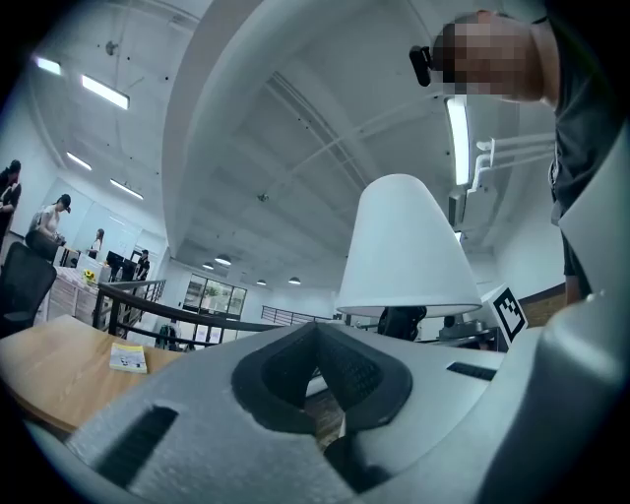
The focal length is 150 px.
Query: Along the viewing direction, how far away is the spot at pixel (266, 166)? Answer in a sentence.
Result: It's roughly 2.71 metres from the lens.
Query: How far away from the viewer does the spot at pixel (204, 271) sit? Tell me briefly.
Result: Roughly 6.90 metres.
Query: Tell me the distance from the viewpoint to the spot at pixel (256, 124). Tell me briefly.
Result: About 1.91 metres from the camera.
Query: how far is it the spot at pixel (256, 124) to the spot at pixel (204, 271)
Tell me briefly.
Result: 7.76 metres
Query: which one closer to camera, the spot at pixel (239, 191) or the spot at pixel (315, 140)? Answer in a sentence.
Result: Pretty sure it's the spot at pixel (315, 140).
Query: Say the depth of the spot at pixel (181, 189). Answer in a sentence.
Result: The depth is 3.23 metres.
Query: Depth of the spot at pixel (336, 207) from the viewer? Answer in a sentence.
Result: It's 3.63 metres away.
